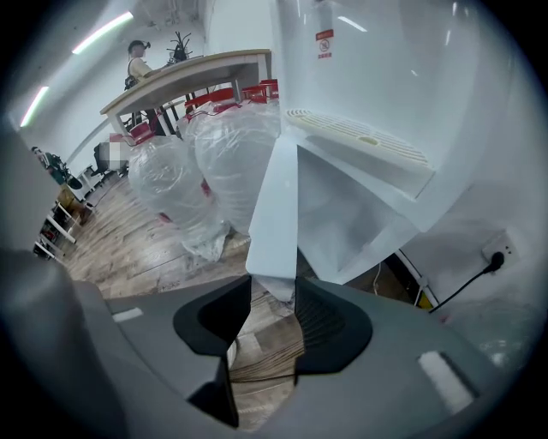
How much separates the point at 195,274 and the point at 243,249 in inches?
9.13

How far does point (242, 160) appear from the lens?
0.990 ft

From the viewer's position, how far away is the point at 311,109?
167 mm

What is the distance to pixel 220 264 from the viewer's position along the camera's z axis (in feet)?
1.542

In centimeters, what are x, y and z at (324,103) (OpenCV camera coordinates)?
(7.1, -15.9, 14.5)

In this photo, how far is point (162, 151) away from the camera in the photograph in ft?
0.919

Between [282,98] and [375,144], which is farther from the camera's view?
[282,98]

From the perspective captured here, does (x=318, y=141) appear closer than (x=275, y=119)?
Yes

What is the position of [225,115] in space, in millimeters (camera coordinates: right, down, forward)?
(-117, -233, 251)

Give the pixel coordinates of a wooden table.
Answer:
(198, 73)

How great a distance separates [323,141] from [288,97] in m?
0.130

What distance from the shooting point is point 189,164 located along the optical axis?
34.2cm

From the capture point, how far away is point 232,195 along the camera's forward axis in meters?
0.375

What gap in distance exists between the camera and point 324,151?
0.460 ft

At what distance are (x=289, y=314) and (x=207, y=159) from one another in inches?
19.72

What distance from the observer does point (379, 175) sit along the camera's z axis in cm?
10.4

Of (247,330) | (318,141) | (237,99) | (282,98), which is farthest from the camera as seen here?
(247,330)

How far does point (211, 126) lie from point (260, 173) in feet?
0.570
